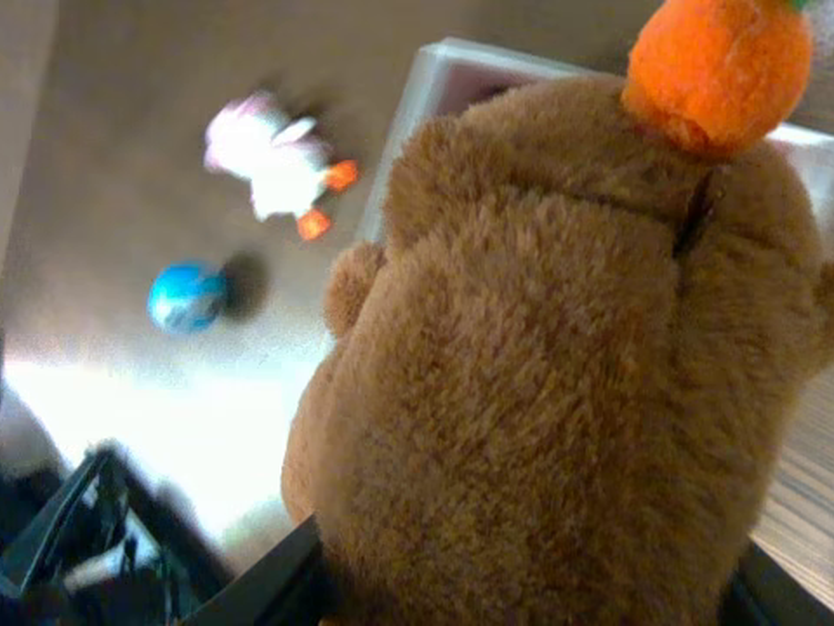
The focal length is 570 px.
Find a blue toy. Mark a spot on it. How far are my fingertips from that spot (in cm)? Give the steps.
Where the fingertips would meet: pixel (497, 518), depth ~ 9.5 cm
Blue toy: pixel (188, 287), depth ~ 47.2 cm
Forward = object depth - fingertip depth = 47.2 - 9.5 = 37.7 cm
Right of the fingertips ~ -26.1 cm
Down from the fingertips ~ -5.4 cm
Total distance = sqrt(forward**2 + right**2 + down**2) = sqrt(37.7**2 + (-26.1)**2 + (-5.4)**2) = 46.2 cm
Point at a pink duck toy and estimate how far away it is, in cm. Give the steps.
Position in the image: (266, 148)
Edges: (225, 108), (316, 199)
Span in the image = sqrt((316 - 225)**2 + (199 - 108)**2) = 129 px
Actual span ~ 10.2 cm
Depth = focal length * actual span / span in the image = 570 * 10.2 / 129 = 45.1 cm
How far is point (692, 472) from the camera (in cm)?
6.4
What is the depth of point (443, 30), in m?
0.40
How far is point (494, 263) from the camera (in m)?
0.07
